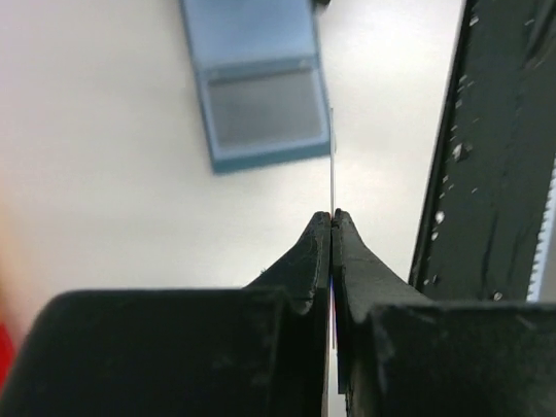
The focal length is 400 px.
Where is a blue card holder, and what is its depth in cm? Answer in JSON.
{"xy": [248, 14], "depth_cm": 31.7}
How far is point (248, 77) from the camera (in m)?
0.322
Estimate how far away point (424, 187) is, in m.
0.374
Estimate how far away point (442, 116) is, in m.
0.373
